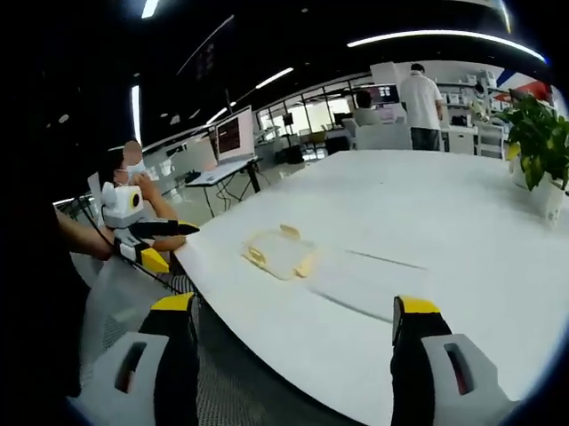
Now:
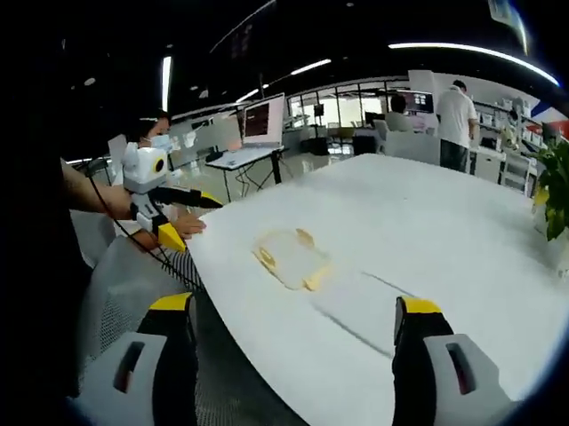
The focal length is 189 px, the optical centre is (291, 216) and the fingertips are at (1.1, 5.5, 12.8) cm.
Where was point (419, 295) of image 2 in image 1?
[411, 264]
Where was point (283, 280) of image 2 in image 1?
[274, 272]
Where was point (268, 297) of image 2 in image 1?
[262, 291]
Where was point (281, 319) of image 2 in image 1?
[278, 308]
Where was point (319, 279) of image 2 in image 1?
[309, 265]
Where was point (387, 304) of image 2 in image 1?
[380, 276]
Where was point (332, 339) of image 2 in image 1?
[331, 316]
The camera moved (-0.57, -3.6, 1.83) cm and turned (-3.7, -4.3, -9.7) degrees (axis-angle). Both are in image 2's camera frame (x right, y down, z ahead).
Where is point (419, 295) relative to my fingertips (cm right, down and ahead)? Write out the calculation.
Same point in image 1: (411, 264)
Lens distortion: too large to triangulate
Depth ≈ 23.4 cm
Right of the camera ≈ 20.7 cm
Down from the camera ≈ 13.0 cm
From the fingertips = (right, down, depth) - fingertips = (20.7, 13.0, 23.4) - (1.1, 5.5, 12.8) = (19.6, 7.5, 10.6) cm
Between the fingers? no
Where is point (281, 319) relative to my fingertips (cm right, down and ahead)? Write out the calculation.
Same point in image 1: (278, 308)
Lens distortion: too large to triangulate
Depth ≈ 25.2 cm
Right of the camera ≈ -1.5 cm
Down from the camera ≈ 15.6 cm
From the fingertips = (right, down, depth) - fingertips = (-1.5, 15.6, 25.2) - (1.1, 5.5, 12.8) = (-2.6, 10.1, 12.4) cm
Between the fingers? no
